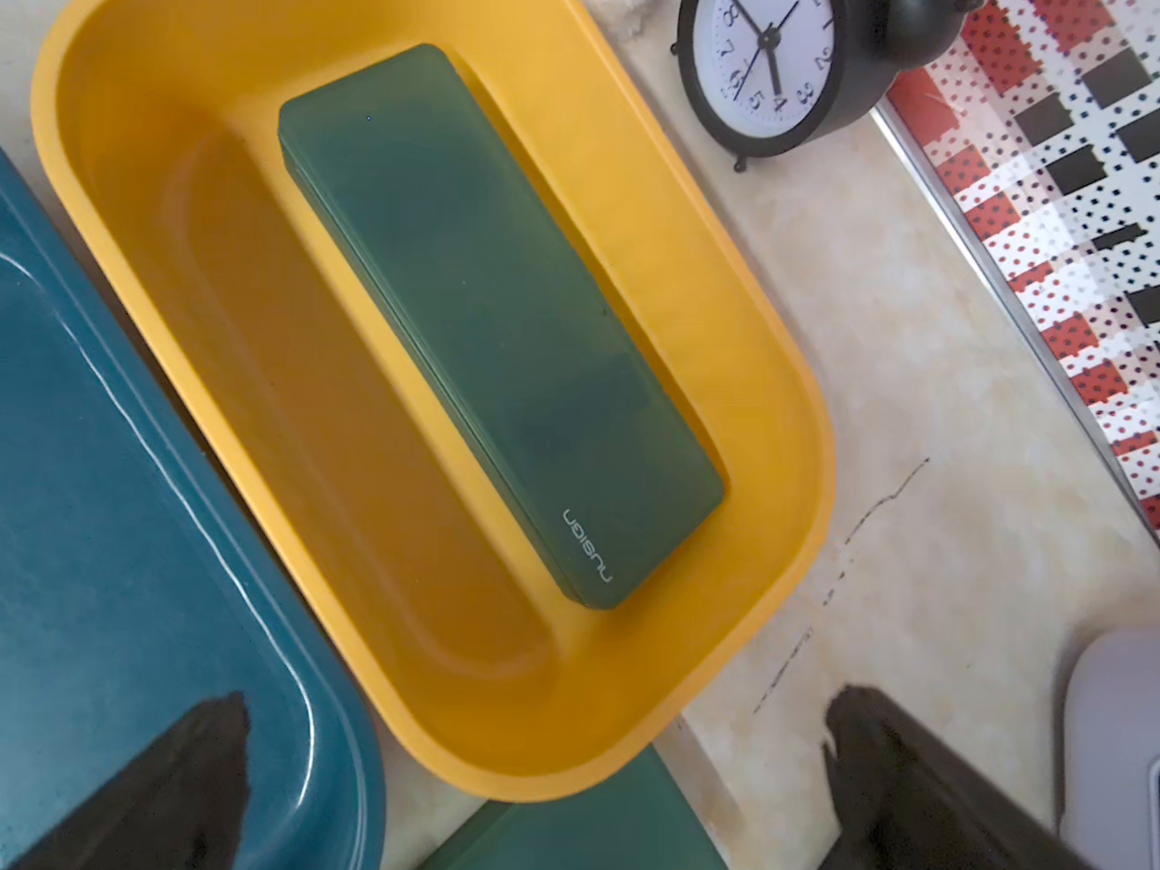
How wide is the green case seen at (x=406, y=170) where the fingers would close on it? (in centimetres)
7.2 cm

Looking at this picture, how long is the green case seen at (x=406, y=170)? (in centimetres)
19.8 cm

I'm wondering how far the alarm clock seen at (x=813, y=12) is from the green case seen at (x=406, y=170). (in centimetres)
16.9 cm

What's the depth of the yellow tub seen at (x=523, y=687) in this frame? (in centimetres)
20.9 cm

